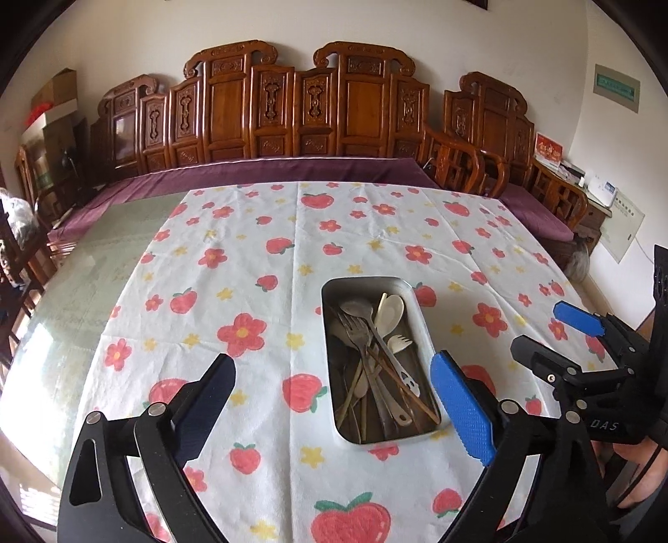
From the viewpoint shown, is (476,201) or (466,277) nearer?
(466,277)

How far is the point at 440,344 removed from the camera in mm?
333

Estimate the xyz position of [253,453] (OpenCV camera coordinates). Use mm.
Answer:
(-86, 181, 222)

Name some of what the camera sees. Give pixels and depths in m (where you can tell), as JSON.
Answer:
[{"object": "metal spoon", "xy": [357, 309], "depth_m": 0.334}, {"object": "white spoon", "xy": [392, 311], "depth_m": 0.349}, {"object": "white spork", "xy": [399, 344], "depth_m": 0.307}, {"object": "carved wooden bench", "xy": [292, 109], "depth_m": 1.048}, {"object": "glass table", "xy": [84, 267]}, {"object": "strawberry-and-flower tablecloth", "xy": [250, 292], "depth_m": 0.383}]

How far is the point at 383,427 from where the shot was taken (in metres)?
0.251

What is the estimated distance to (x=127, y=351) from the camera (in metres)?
0.284

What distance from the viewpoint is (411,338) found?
33.5cm

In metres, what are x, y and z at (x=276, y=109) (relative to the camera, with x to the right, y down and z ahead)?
(-0.284, -0.874, 1.044)

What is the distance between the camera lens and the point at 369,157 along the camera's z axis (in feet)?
3.951

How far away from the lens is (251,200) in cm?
59.1

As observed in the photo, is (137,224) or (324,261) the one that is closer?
(324,261)

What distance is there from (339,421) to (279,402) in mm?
73

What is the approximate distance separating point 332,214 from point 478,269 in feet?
1.086

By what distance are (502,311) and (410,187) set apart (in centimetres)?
46.5

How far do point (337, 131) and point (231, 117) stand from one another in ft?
1.829

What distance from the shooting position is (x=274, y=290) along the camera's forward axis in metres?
0.389

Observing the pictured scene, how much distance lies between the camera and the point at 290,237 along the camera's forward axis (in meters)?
0.488
